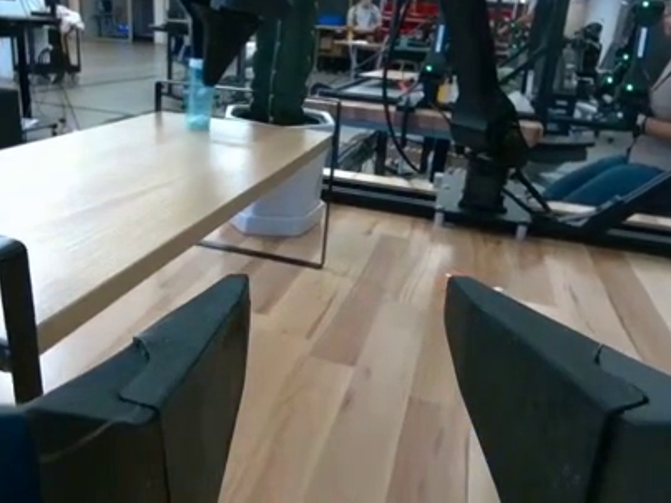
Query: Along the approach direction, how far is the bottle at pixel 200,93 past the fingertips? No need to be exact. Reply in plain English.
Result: 0.40 meters more.
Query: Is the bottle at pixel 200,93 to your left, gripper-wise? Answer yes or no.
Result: yes
